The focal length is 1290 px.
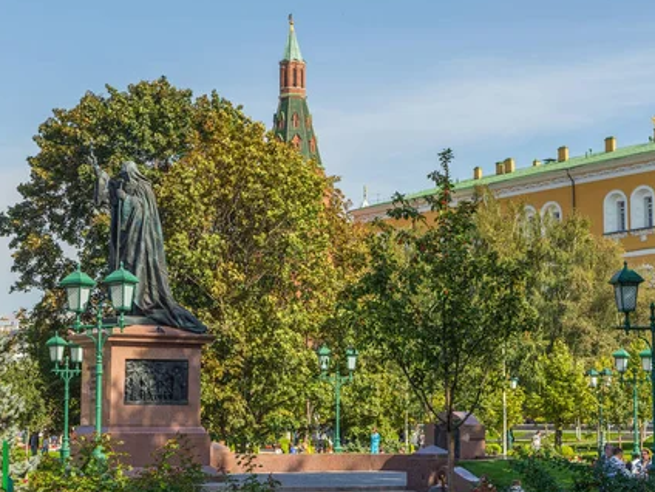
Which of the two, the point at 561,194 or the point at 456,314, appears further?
the point at 561,194

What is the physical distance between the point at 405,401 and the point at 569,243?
14657 millimetres

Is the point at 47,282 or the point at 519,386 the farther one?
the point at 519,386

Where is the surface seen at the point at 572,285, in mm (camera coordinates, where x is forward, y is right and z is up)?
(50266, 9537, -1534)

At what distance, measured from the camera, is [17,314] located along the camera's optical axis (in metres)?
34.1

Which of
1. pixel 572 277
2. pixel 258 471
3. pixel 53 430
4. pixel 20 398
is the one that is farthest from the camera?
pixel 572 277

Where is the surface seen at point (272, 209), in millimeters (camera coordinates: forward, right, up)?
(35090, -1491, 987)

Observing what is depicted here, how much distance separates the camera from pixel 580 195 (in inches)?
2696

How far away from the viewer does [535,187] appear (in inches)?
2792

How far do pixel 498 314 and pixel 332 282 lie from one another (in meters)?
21.5

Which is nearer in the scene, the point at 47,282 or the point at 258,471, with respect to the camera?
the point at 258,471

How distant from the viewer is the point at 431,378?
52.1 feet

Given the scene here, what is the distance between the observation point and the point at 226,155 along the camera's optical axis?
1402 inches

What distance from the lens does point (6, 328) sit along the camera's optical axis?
12.4m

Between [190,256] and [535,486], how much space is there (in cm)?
2286

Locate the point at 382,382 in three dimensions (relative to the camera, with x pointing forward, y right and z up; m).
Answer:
(40.09, 1.70, -4.24)

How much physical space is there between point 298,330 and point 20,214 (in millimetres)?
11089

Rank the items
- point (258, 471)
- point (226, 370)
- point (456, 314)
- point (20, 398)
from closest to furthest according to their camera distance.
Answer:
1. point (20, 398)
2. point (456, 314)
3. point (258, 471)
4. point (226, 370)

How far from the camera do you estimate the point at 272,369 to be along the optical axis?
113 ft

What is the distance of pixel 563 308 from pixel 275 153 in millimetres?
17763

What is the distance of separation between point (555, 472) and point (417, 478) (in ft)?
33.5

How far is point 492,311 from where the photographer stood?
49.7ft

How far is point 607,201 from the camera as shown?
66966 millimetres
